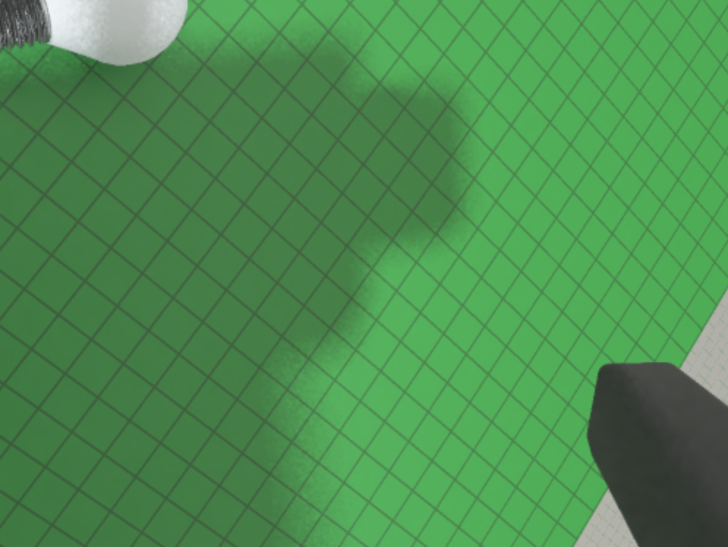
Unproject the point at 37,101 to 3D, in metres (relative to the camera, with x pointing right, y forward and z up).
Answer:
(-0.064, 0.174, 0.033)

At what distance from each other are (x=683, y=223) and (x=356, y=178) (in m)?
0.101

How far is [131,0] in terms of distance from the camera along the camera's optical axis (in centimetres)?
15.7

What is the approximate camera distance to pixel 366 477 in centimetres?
21.6

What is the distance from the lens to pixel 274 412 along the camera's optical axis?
203mm

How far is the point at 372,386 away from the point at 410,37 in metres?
0.081

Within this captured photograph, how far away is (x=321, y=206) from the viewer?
0.674 feet

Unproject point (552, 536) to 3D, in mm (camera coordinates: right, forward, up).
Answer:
(48, 244, -67)

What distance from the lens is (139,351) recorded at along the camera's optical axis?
18.7 centimetres

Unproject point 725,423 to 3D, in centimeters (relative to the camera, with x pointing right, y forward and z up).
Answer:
(3.1, 8.3, -1.3)

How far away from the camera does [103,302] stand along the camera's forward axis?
18.3cm

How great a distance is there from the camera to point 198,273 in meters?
0.192

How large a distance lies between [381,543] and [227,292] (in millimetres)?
72

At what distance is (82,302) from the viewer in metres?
0.181

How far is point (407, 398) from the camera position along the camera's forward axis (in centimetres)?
22.0
